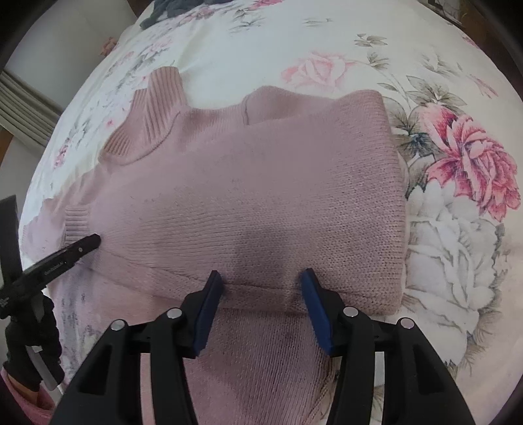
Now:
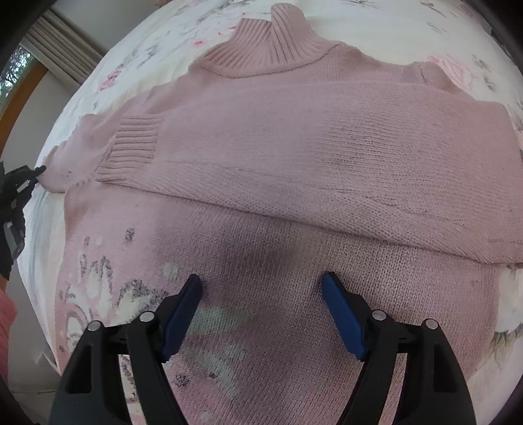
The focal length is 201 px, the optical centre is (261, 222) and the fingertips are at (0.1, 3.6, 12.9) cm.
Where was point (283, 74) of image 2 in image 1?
[148, 156]
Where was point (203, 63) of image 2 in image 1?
[104, 155]
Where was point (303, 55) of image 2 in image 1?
[161, 131]
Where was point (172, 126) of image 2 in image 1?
[94, 217]
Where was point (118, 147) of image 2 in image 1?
[68, 233]
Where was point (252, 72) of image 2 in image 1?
[132, 158]
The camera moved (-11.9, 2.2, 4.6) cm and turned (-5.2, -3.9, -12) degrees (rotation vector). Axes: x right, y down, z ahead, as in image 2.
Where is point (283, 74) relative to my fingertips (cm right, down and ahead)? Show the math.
In image 1: (148, 156)
Lens distortion: too large to triangulate
Depth ≈ 14.9 cm
Right of the camera ≈ 2.0 cm
Down from the camera ≈ -13.8 cm
From the fingertips = (right, down, depth) - fingertips = (2.0, -13.8, 14.9) - (0.1, 3.6, 12.9) = (1.9, -17.4, 2.0) cm
Would closing now pinch that exact spot? no
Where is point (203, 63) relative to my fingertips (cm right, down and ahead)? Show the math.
In image 1: (104, 155)
Lens distortion: too large to triangulate
Depth ≈ 17.6 cm
Right of the camera ≈ -7.0 cm
Down from the camera ≈ -19.0 cm
From the fingertips = (right, down, depth) - fingertips = (-7.0, -19.0, 17.6) - (0.1, 3.6, 12.9) = (-7.1, -22.6, 4.7) cm
Would closing now pinch that exact spot? no
